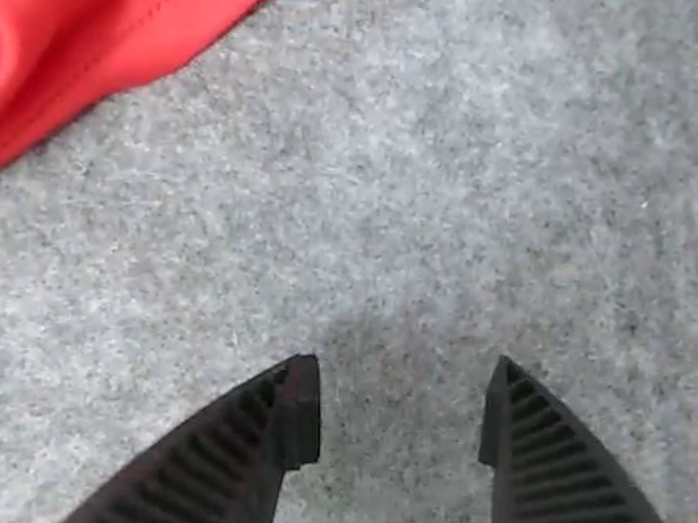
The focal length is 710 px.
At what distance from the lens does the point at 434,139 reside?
14.5 centimetres

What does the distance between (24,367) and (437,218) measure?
87 mm

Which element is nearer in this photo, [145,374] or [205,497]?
[205,497]

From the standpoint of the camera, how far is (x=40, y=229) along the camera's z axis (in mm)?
146

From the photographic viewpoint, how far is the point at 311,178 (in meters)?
0.145

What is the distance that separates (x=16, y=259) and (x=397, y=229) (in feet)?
0.254

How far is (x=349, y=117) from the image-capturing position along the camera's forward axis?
14.6cm

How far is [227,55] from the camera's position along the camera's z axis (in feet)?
0.488

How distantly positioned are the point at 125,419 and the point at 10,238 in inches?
1.72

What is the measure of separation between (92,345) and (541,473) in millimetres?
91

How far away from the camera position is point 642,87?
144 millimetres

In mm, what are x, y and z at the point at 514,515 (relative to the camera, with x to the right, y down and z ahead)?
(21, 32, 89)

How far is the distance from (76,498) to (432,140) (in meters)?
0.100

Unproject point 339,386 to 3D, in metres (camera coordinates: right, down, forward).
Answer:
(-0.002, 0.025, 0.140)

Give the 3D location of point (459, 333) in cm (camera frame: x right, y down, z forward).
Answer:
(2.2, 1.4, 14.0)

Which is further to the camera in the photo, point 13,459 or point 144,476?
point 13,459

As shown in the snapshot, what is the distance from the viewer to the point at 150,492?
9.3cm

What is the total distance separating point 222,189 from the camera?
14.6 centimetres

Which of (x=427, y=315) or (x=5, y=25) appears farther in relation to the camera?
(x=427, y=315)

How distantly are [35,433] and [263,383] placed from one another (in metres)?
0.054

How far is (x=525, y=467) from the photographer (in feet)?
0.323

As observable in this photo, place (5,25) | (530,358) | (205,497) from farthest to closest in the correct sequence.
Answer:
(530,358)
(5,25)
(205,497)

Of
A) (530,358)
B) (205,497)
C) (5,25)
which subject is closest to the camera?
(205,497)
